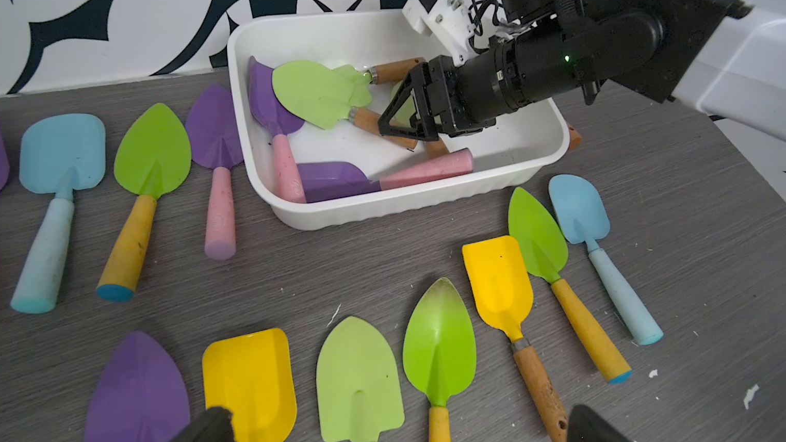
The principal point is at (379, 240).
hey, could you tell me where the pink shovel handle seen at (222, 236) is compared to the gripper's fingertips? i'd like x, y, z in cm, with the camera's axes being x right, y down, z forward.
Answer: (-15.6, -4.7, 22.0)
